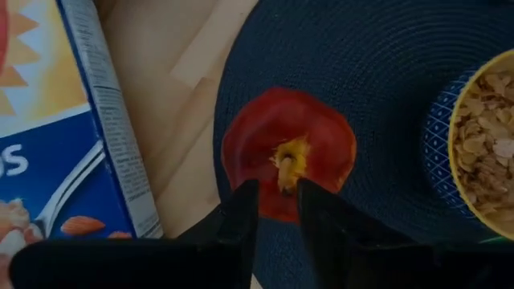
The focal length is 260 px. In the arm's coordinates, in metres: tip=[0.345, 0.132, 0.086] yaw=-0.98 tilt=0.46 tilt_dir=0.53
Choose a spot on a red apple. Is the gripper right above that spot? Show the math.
Red apple: pixel (289, 152)
Spot straight below the gripper: (279, 190)
Error right in the image ≈ 0.004 m
Error up in the image ≈ 0.017 m
Image right, in the arm's axes = (cos(yaw), sin(yaw)) = (cos(-0.98), sin(-0.98)) = (0.557, -0.830)
Image up, in the arm's axes = (-sin(yaw), cos(yaw)) = (0.830, 0.557)
Move = error right × image right + error up × image up = 0.004 × (0.557, -0.830) + 0.017 × (0.830, 0.557) = (0.016, 0.006) m
New position = tip + move = (0.345, 0.132) + (0.016, 0.006) = (0.361, 0.138) m
Length of the move = √(0.016² + 0.006²) = 0.017 m
Lined up (within 0.02 m)? 0.017 < 0.02, so yes
